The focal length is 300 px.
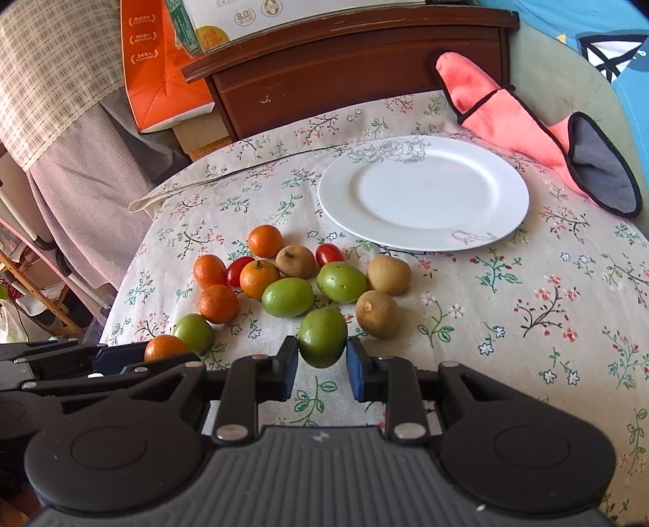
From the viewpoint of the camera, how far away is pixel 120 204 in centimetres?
50.5

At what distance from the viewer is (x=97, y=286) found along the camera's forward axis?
637 mm

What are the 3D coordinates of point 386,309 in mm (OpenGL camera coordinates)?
(38, -21, -172)

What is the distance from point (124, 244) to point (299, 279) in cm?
54.3

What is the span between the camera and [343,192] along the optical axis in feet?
0.929

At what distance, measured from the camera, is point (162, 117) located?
445mm

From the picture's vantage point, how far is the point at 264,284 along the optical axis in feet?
0.724

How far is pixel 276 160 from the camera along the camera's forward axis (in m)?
0.400

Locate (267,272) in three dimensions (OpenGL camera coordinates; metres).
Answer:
(-0.039, 0.001, -0.223)

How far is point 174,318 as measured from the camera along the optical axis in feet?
0.804

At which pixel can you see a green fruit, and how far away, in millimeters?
(323, 337), 140 millimeters

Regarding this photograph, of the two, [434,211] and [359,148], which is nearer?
[434,211]

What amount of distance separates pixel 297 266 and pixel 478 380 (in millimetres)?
165

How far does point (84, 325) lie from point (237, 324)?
839 millimetres

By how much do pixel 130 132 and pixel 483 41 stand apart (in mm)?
625

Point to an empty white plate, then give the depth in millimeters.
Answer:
(424,193), 268 millimeters

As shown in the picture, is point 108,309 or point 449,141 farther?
point 108,309

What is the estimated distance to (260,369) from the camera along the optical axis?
0.097 metres

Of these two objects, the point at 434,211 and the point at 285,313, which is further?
the point at 434,211
